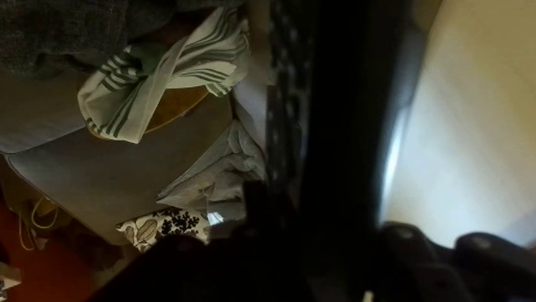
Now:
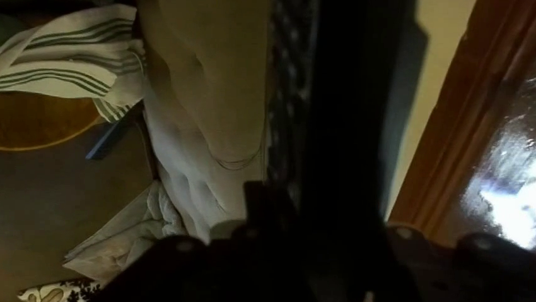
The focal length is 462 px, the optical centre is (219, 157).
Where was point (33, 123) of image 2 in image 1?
hidden
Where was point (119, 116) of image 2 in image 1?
[227, 91]
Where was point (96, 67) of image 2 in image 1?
[219, 62]
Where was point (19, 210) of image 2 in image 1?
[119, 166]
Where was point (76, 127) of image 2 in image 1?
[186, 104]
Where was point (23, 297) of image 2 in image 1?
[121, 229]
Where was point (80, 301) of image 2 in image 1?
[173, 227]
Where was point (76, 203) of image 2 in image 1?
[168, 152]
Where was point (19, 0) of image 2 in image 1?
[163, 27]
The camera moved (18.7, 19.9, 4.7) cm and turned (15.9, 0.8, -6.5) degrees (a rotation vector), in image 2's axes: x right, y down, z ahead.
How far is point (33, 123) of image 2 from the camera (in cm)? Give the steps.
In image 1: hidden, so can't triangulate
Depth by eye ≈ 82.7 cm
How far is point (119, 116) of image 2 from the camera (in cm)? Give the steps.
In image 1: (227, 91)
Lens distortion: small
Without the rotation = (227, 91) rotated by (-15.9, -0.8, 6.5) degrees = (221, 221)
Disparity in y = 221 - 116 = 105 px
Pixels from centre = 221 - 157 = 64 px
Depth = (focal length * move down - pixels from centre * move ahead) / disparity = (462 * 19.9 - 64 * 4.7) / 105 = (9193.8 - 300.8) / 105 = 8893 / 105 = 84.7 cm
